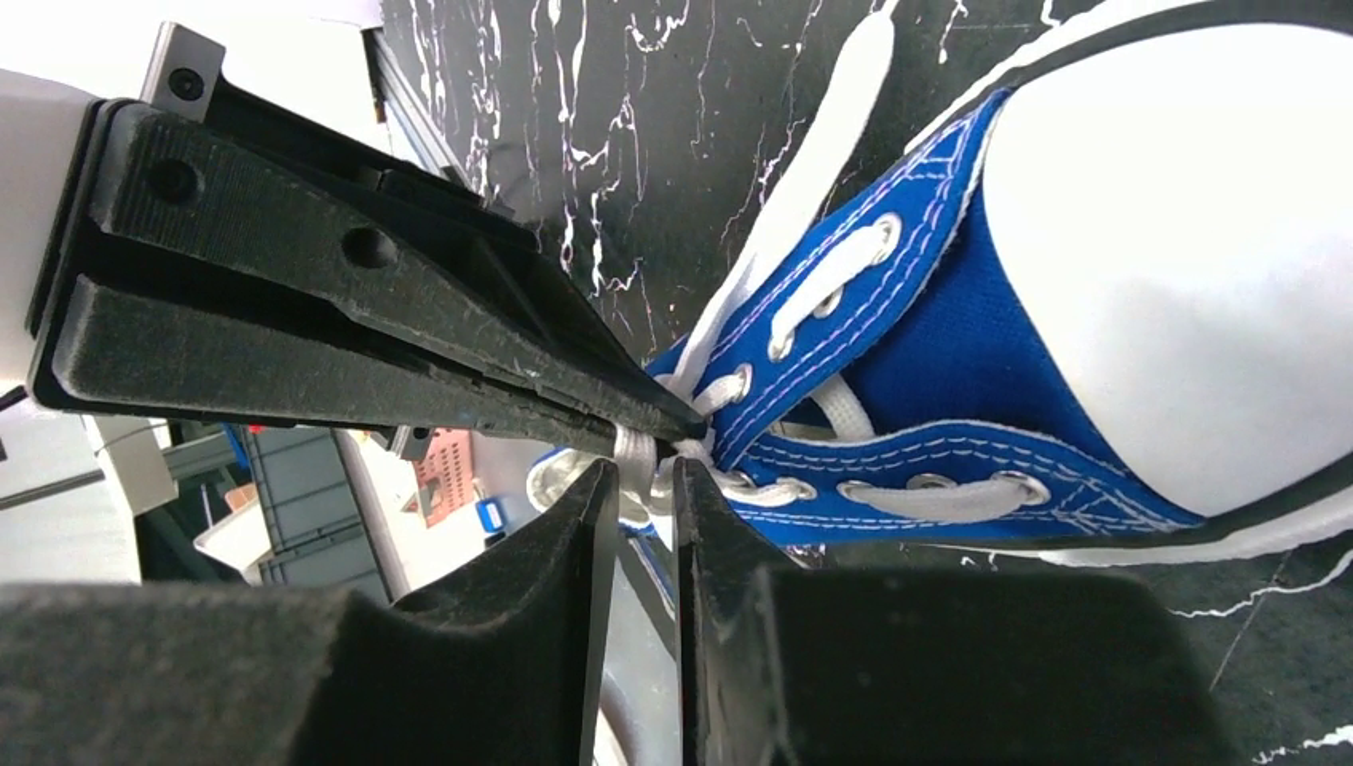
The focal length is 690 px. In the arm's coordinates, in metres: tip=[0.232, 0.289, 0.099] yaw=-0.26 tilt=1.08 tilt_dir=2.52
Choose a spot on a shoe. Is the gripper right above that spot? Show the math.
Shoe: pixel (1017, 363)
Where the gripper would land: (655, 466)
Gap right in the image ≈ 0.051 m
Gap up in the image ≈ 0.041 m
Image right, in the arm's axes = (cos(yaw), sin(yaw)) = (cos(-0.26), sin(-0.26)) = (0.966, -0.257)
Image up, in the arm's axes = (-sin(yaw), cos(yaw)) = (0.257, 0.966)
Move = gap right * image right + gap up * image up = 0.051 * (0.966, -0.257) + 0.041 * (0.257, 0.966) = (0.060, 0.026) m
Target = tip + move = (0.232, 0.289) + (0.060, 0.026) = (0.292, 0.315) m
Distance to move = sqrt(0.060^2 + 0.026^2) = 0.065 m
Lined up (within 0.02 m)? 0.065 >= 0.02, so no
